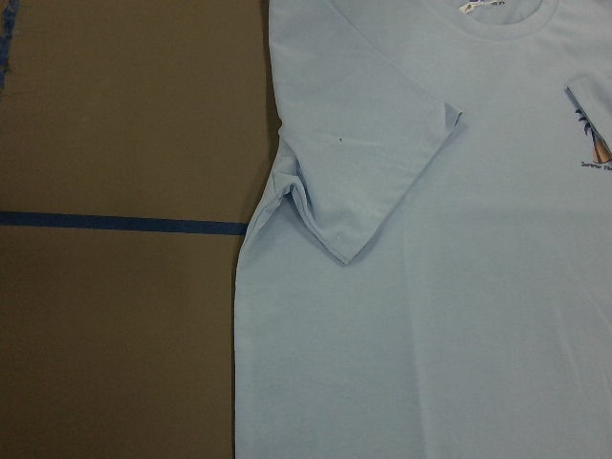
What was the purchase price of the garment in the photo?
The photo cannot tell.
How far is the spot at (307, 175) from me, looking through this camera?
about 359 mm
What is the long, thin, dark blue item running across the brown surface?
It appears to be a strip of tape.
Depth of the folded sleeve near (373, 163) from the viewer?
about 379 mm
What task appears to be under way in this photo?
A shirt appears to be in the process of being folded or laid out on a flat surface.
Depth check: which is nearer the camera, the spot at (104, 304) or the spot at (204, 97)?
the spot at (104, 304)
What depth does the camera see the spot at (251, 163) at?
about 358 mm
